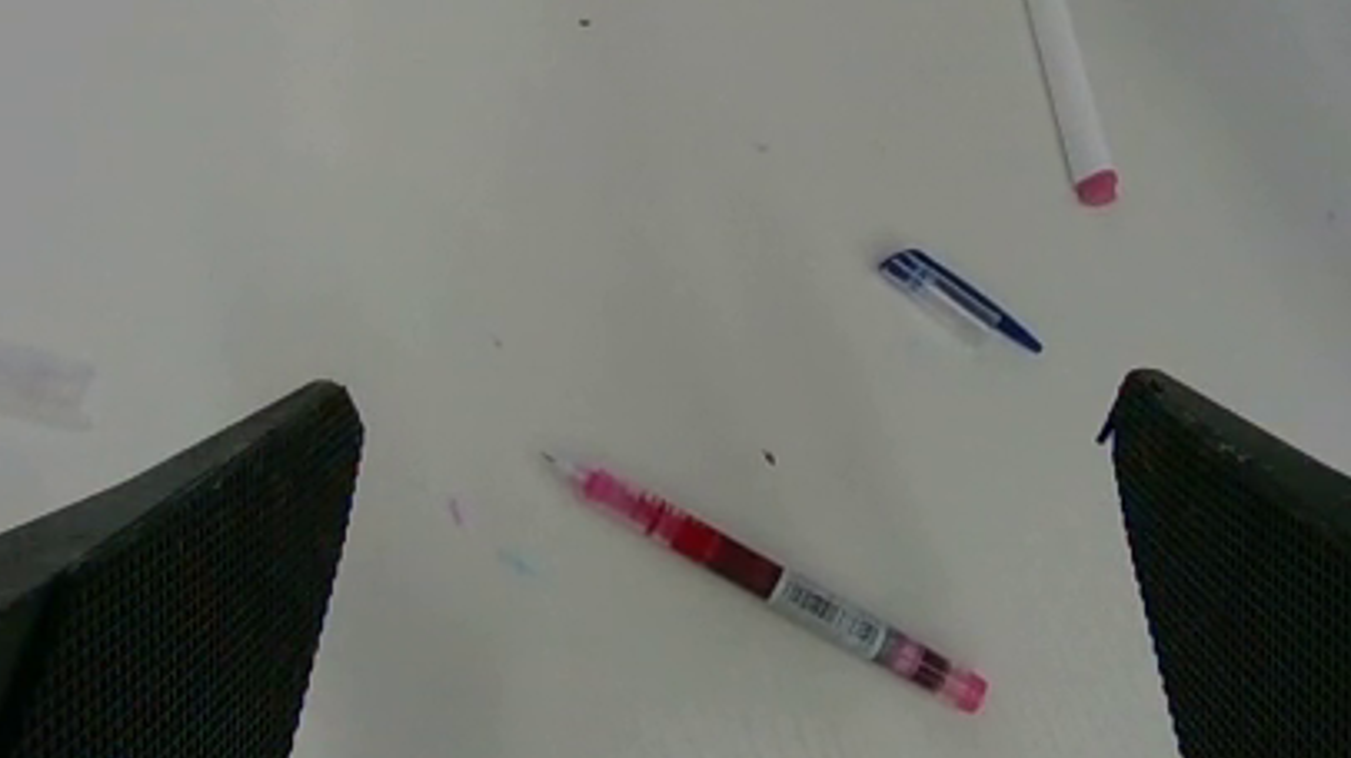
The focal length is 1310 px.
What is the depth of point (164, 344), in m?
0.312
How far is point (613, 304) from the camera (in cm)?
34.6
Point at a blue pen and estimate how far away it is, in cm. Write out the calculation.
Location: (913, 270)
Opposite edges: (894, 256), (1014, 345)
Size in pixels = sqrt((1014 - 894)^2 + (345 - 256)^2) = 149 px
Real size ≈ 4.3 cm
Depth = focal length * real size / size in pixels = 1310 * 4.3 / 149 = 37.8 cm
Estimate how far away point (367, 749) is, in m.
0.286
